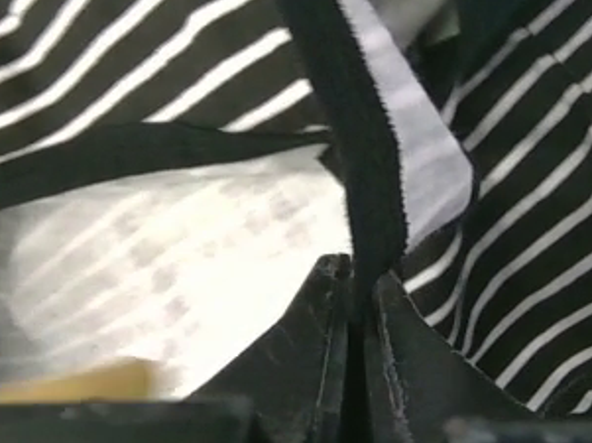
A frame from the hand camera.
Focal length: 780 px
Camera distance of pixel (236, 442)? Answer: 38 millimetres
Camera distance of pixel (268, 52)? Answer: 147 millimetres
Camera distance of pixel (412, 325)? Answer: 103 millimetres
